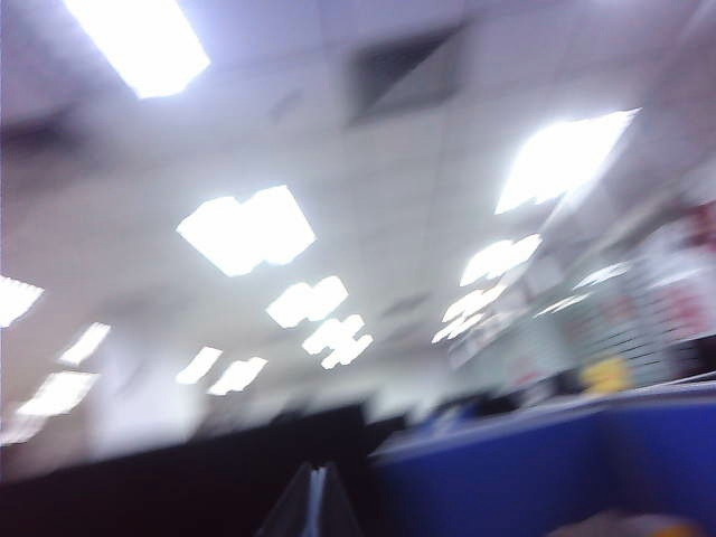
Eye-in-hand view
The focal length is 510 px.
Which is the far one, the spot at column 571, row 426 or the spot at column 354, row 424?
The spot at column 571, row 426, it's more distant.

Please determine how far apart the spot at column 492, row 472 and the spot at column 354, row 424 are.
They're about 28.2cm apart.

dist the spot at column 571, row 426 to the spot at column 426, row 455?
It comes to 29.2cm.

What distance is the spot at column 426, row 455 from the camera at?
About 80.3cm.

If I drew a straight line from the spot at column 555, row 508 to the spot at column 625, row 491, how long would it be?
Estimated: 14.9cm.

When you look at this picture and think about how far things are from the camera, which would you say is nearer, the spot at column 125, row 344 or the spot at column 555, row 508?
It looks like the spot at column 555, row 508 is nearer.

For this image, determine the depth of the spot at column 492, row 472.
It's 82.8cm away.

How far off is the spot at column 625, row 491 from whoever took this picture?
Roughly 89.0cm.

